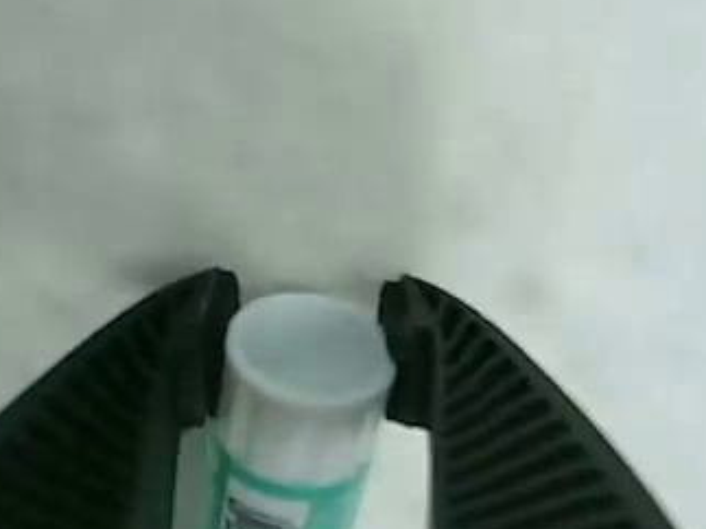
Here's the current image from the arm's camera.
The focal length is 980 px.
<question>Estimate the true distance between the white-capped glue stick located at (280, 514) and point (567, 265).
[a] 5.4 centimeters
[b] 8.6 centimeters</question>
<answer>a</answer>
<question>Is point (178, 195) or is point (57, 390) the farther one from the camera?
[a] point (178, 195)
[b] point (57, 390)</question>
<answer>a</answer>
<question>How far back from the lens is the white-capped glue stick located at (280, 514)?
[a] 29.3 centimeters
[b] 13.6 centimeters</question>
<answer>b</answer>
